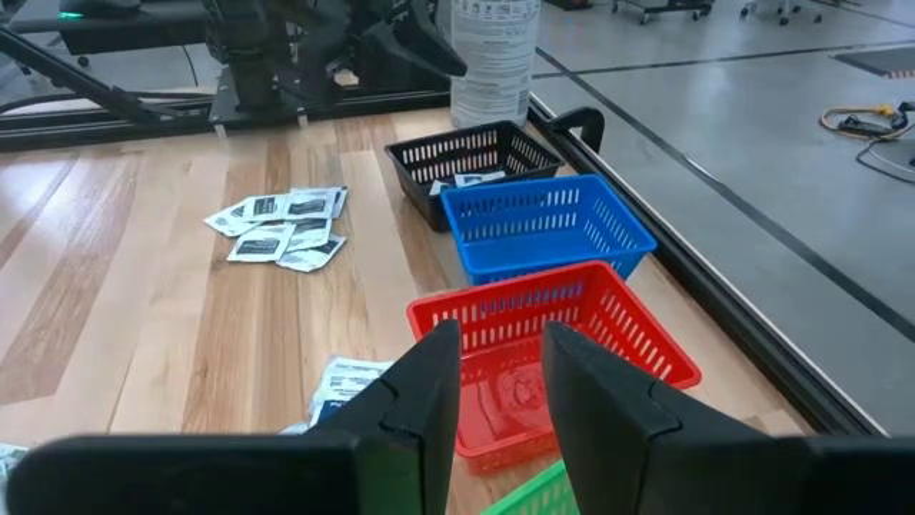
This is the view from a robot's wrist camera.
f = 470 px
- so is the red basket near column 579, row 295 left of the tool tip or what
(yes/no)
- No
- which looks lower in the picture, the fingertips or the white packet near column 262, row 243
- The fingertips.
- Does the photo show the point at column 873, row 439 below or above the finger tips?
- Below.
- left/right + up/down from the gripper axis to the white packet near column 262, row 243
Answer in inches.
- 7.7 inches to the left / 3.4 inches down.
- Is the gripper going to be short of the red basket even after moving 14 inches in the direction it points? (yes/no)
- No
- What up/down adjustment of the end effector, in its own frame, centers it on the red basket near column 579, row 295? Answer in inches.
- 3.7 inches down.
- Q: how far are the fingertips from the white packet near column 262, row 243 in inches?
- Roughly 15.1 inches.
